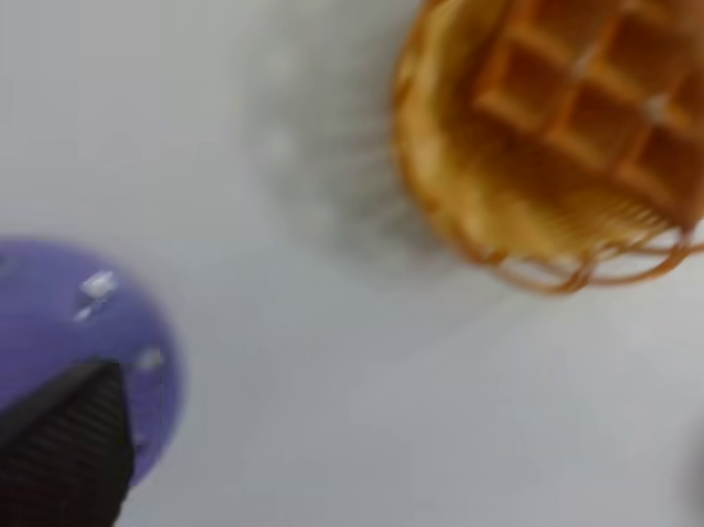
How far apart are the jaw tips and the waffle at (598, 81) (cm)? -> 11.2 cm.
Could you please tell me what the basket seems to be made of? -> It seems to be made of woven wicker or a similar cane-like material.
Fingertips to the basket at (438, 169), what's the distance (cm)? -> 11.5 cm.
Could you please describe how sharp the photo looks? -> The photo looks rather blurry, with soft edges throughout.
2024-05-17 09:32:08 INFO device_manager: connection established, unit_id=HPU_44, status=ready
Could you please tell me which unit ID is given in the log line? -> The unit ID given in the log line is HPU_44.
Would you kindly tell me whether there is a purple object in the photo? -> Yes, there is a rounded purple object at the lower left.
